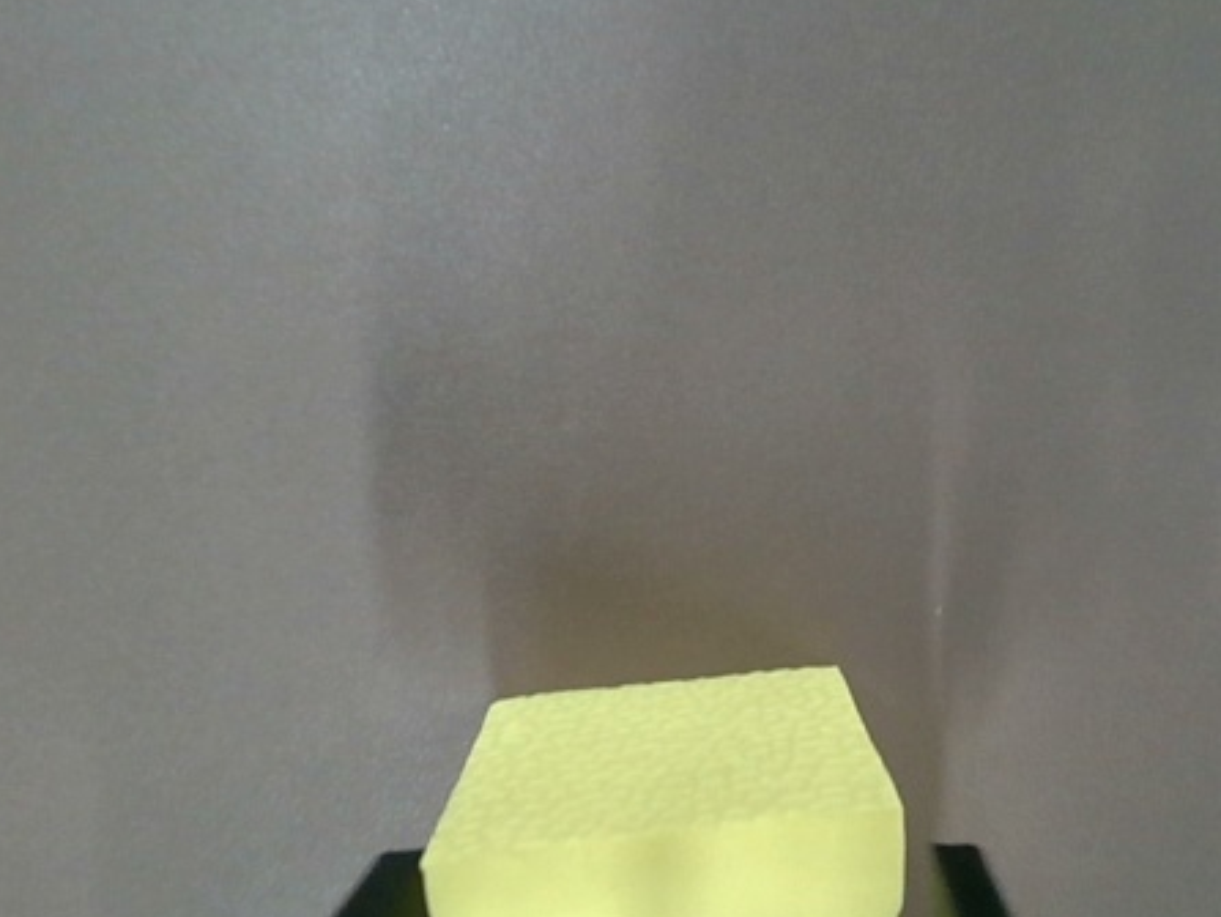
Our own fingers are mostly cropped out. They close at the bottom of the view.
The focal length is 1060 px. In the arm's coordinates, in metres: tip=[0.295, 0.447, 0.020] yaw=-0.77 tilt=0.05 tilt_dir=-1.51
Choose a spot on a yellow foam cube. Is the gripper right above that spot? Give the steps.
Yellow foam cube: pixel (663, 863)
Where the gripper would land: (680, 882)
Gap right in the picture ≈ 0.000 m
Gap up in the picture ≈ 0.022 m
Picture right, in the arm's axes = (cos(yaw), sin(yaw)) = (cos(-0.77), sin(-0.77)) = (0.718, -0.696)
Picture up, in the arm's axes = (-sin(yaw), cos(yaw)) = (0.696, 0.718)
Move = gap right × picture right + gap up × picture up = 0.000 × (0.718, -0.696) + 0.022 × (0.696, 0.718) = (0.015, 0.016) m
Target = tip + move = (0.295, 0.447) + (0.015, 0.016) = (0.310, 0.463) m
Distance to move = √(0.015² + 0.016²) = 0.022 m
Lined up (within 0.02 m)? 0.022 ≥ 0.02, so no
